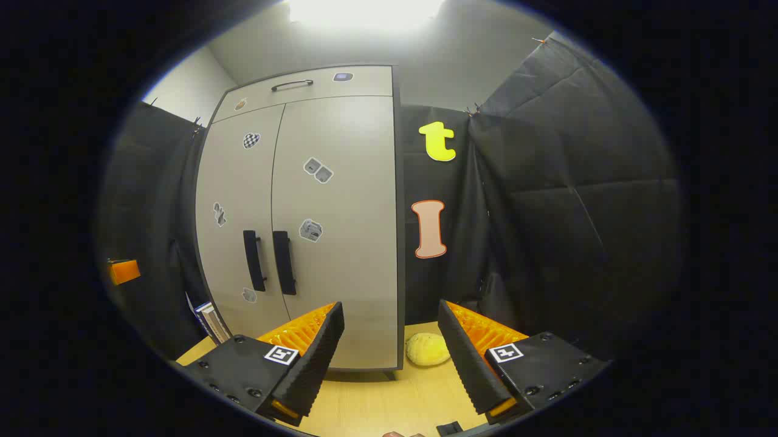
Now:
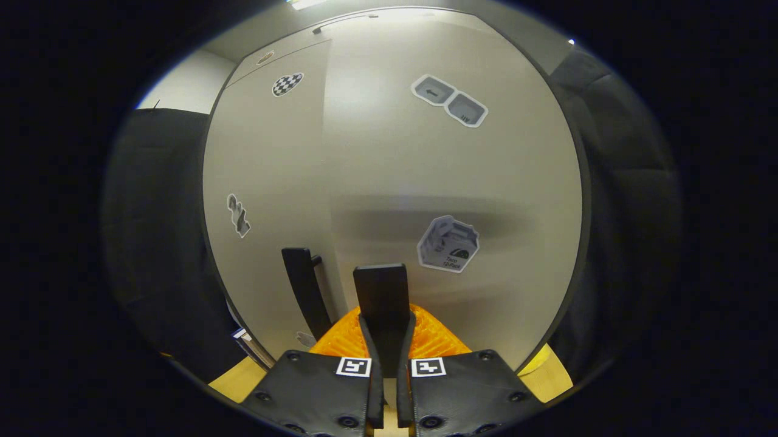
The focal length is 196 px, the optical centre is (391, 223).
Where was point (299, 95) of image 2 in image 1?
[256, 152]
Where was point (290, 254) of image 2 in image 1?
[247, 233]
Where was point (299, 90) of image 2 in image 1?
[257, 149]
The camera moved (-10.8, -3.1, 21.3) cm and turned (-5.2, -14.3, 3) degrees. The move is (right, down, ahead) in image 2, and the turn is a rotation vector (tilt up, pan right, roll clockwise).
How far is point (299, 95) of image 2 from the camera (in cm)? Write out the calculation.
Match in image 1: (256, 152)
Lens distortion: too large to triangulate
Estimated depth ~ 15.5 cm
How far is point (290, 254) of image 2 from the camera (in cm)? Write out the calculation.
Match in image 1: (247, 233)
Lens distortion: too large to triangulate
Estimated depth ~ 15.1 cm
